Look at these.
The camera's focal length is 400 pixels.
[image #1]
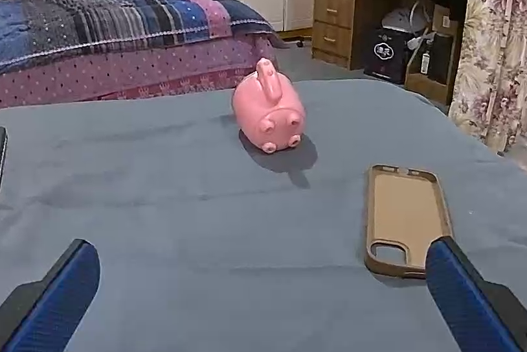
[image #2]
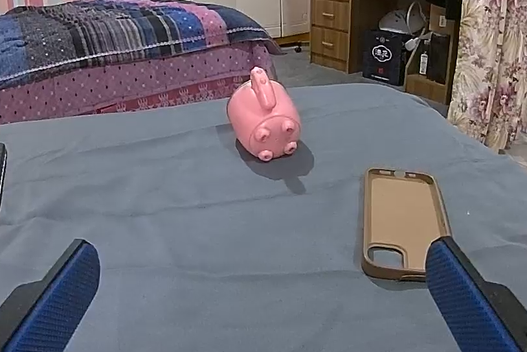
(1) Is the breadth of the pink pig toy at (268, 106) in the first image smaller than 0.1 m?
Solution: Yes.
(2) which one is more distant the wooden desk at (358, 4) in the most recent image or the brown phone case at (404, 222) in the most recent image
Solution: The more distant is the wooden desk.
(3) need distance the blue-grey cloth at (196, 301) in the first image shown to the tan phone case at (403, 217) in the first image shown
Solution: Approximately 0.192 m.
